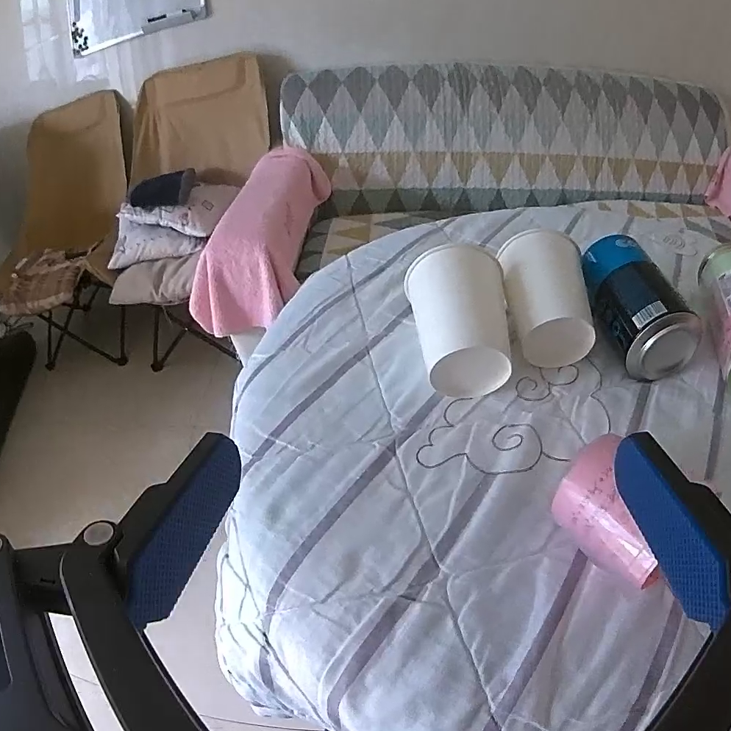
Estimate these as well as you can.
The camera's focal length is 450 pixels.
(1) If the pink cup @ (587, 503) and the white cup @ (457, 281) swapped places, would the pink cup @ (587, 503) end up farther from the camera than it is now?
(A) yes
(B) no
Solution: A
(2) Going from the bottom of the image toward the top, which do you get to later: the pink cup @ (587, 503) or the white cup @ (457, 281)?
(A) the white cup
(B) the pink cup
Solution: A
(3) If the white cup @ (457, 281) were moved slightly leftward in the frame, would it get farther from the pink cup @ (587, 503) in the image?
(A) yes
(B) no
Solution: A
(4) A point one quarter of the way from the pink cup @ (587, 503) toward the white cup @ (457, 281) lies on which side of the pink cup @ (587, 503), left or right?
(A) right
(B) left
Solution: B
(5) Rejecting the object shown lower in the frame, which of the pink cup @ (587, 503) or the white cup @ (457, 281) would be chosen?
(A) the pink cup
(B) the white cup
Solution: B
